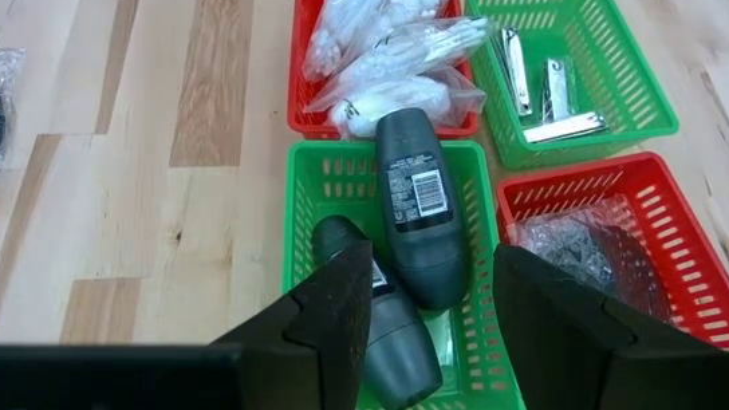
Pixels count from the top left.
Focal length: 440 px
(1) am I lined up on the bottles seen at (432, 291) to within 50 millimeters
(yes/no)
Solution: No.
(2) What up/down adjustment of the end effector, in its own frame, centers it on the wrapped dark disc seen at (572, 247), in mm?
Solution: Down by 65 millimeters.
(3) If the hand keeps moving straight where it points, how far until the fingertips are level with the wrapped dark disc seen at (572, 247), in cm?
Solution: About 12.3 centimeters.
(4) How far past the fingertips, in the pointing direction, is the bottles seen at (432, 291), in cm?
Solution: About 10.8 centimeters.
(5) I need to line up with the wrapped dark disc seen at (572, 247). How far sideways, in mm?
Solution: Right by 93 millimeters.
